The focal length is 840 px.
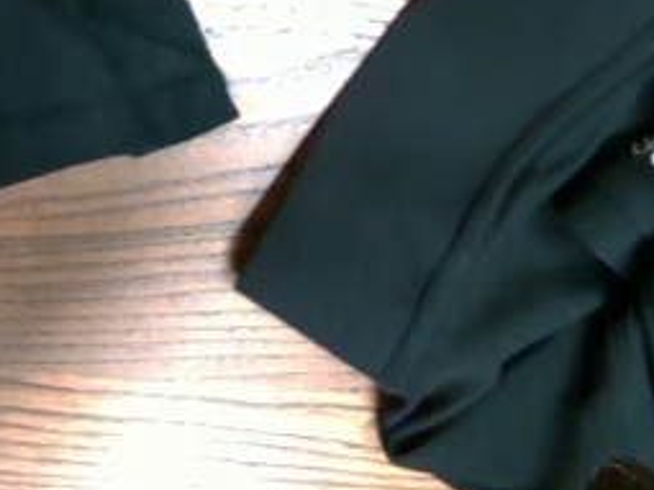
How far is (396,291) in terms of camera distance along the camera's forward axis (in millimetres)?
278

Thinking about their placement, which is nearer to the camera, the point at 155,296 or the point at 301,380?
the point at 155,296

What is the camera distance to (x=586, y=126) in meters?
0.277

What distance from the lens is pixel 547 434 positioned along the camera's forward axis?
30.4cm

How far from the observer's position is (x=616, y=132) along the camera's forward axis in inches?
11.04

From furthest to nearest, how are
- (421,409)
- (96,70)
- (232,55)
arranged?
(421,409) > (232,55) > (96,70)

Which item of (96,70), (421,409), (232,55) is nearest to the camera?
(96,70)

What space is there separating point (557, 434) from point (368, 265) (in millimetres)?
90

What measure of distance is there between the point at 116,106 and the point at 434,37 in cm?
10.4

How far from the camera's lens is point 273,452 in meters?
0.303

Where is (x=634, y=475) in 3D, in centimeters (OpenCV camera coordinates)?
(3.1, 2.4, 9.4)

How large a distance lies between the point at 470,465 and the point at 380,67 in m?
0.140

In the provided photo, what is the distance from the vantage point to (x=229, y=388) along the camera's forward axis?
29.3cm

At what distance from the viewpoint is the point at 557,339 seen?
11.70 inches

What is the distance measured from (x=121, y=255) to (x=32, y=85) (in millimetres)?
64

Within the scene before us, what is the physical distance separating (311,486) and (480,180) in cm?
12.5

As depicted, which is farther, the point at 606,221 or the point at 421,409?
the point at 421,409

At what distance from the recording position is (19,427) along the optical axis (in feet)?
0.905

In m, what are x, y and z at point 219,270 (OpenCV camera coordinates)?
(-0.037, 0.009, 0.281)

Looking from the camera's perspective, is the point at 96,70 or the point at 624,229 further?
the point at 624,229

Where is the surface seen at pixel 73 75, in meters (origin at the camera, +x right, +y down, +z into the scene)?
(-0.076, -0.051, 0.240)

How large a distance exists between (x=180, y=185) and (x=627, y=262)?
142mm

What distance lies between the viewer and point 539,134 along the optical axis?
275 mm
